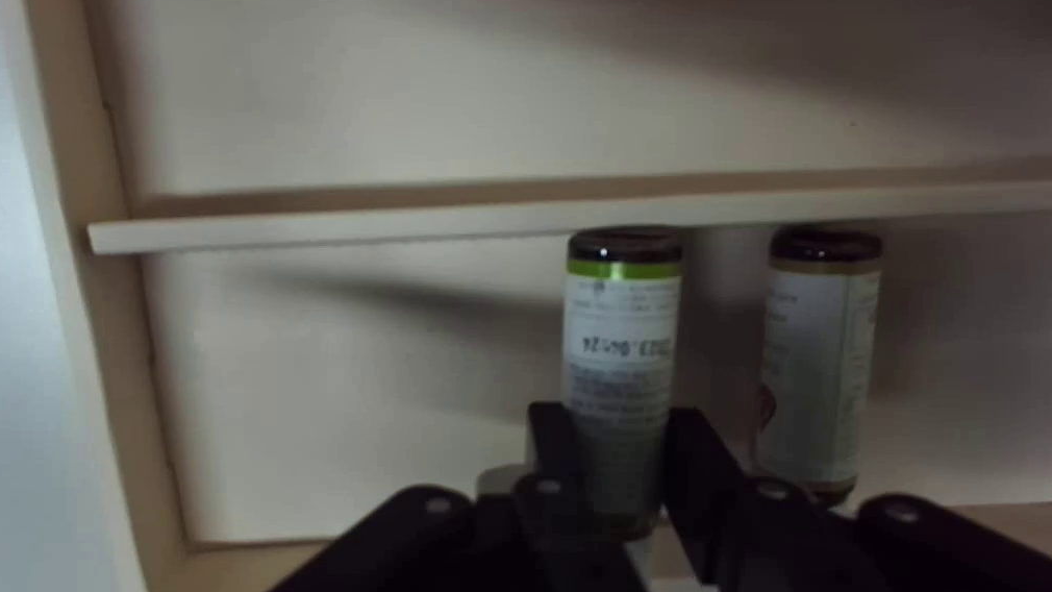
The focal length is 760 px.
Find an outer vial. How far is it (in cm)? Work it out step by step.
Location: (623, 270)
Opposite edges: (563, 375), (670, 386)
Size in the image = √((670 - 563)² + (386 - 375)²) = 108 px
True size ≈ 2.1 cm
Distance from the camera = focal length · true size / size in the image = 760 · 2.1 / 108 = 14.8 cm
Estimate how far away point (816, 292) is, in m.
0.160
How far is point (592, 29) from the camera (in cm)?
16.8
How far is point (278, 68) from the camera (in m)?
0.167
